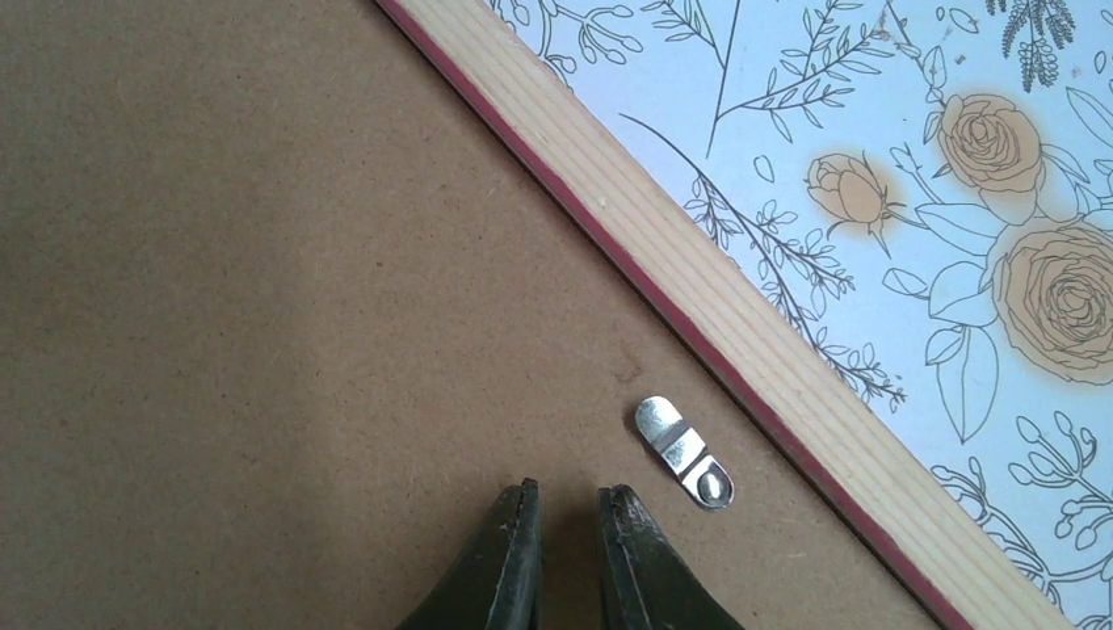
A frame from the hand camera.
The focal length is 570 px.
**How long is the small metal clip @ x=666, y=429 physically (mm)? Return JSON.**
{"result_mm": 24}

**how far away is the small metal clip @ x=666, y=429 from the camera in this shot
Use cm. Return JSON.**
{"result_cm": 10.2}

